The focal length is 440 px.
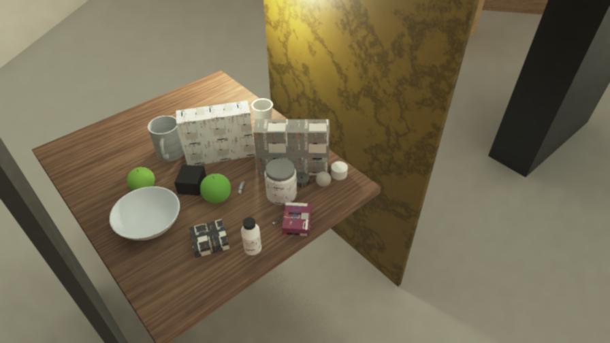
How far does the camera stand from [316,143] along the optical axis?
1.245 m

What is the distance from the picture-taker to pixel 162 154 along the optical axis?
1311 mm

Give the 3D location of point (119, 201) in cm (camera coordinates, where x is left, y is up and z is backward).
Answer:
(50.0, -8.2, -119.1)

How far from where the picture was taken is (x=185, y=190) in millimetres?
1266

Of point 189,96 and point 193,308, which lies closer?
point 193,308

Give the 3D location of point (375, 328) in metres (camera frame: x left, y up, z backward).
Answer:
(-0.292, -0.650, -1.831)

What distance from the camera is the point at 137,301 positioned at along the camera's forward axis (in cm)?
103.7

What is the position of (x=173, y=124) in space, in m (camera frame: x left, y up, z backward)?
(0.412, 0.148, -1.384)

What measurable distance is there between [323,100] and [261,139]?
572mm

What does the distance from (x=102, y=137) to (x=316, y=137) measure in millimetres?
744

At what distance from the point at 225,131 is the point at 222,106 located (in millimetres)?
72

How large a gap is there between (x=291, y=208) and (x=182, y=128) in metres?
0.389

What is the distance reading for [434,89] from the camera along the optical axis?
128.6 cm

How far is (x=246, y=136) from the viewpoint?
133.7 centimetres

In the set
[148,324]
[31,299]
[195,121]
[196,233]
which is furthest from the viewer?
[31,299]

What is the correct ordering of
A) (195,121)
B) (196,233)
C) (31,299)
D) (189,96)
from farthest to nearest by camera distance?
1. (31,299)
2. (189,96)
3. (195,121)
4. (196,233)

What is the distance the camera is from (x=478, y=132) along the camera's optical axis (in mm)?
2740

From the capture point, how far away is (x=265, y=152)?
1.273 metres

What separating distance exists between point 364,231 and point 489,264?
0.620m

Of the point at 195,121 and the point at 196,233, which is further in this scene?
the point at 195,121

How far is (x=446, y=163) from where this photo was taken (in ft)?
8.331

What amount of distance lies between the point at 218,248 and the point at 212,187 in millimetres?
174

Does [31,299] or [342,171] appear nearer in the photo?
[342,171]
